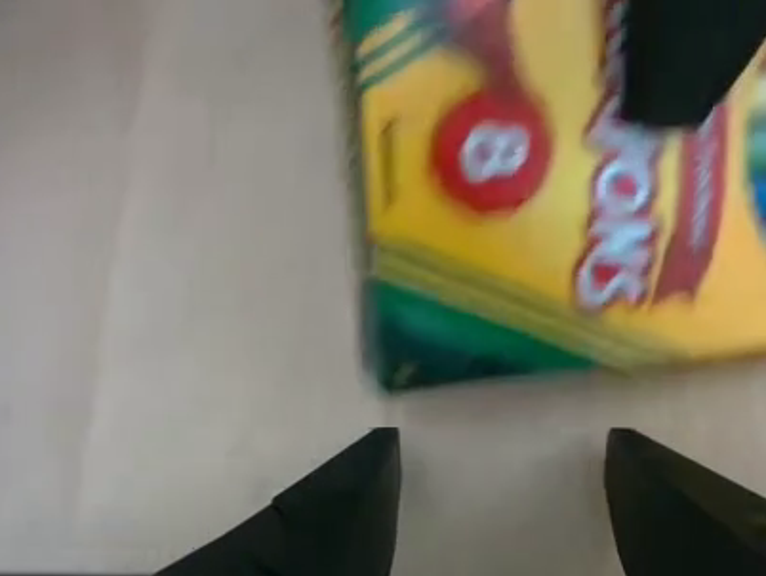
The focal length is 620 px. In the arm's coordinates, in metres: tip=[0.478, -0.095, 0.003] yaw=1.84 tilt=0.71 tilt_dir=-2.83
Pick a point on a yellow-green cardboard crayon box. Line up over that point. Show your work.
Yellow-green cardboard crayon box: at (593, 241)
Spot straight below the gripper: (499, 460)
Error right in the picture ≈ 0.016 m
Error up in the picture ≈ 0.031 m
Picture right, in the arm's axes = (cos(yaw), sin(yaw)) = (cos(1.84), sin(1.84)) = (-0.266, 0.964)
Picture up, in the arm's axes = (-sin(yaw), cos(yaw)) = (-0.964, -0.266)
Move = error right * picture right + error up * picture up = 0.016 * (-0.266, 0.964) + 0.031 * (-0.964, -0.266) = (-0.034, 0.007) m
Target = tip + move = (0.478, -0.095) + (-0.034, 0.007) = (0.444, -0.088) m
Length of the move = sqrt((-0.034)^2 + 0.007^2) = 0.035 m
Lined up before moving (within 0.02 m)? 0.035 >= 0.02, so no
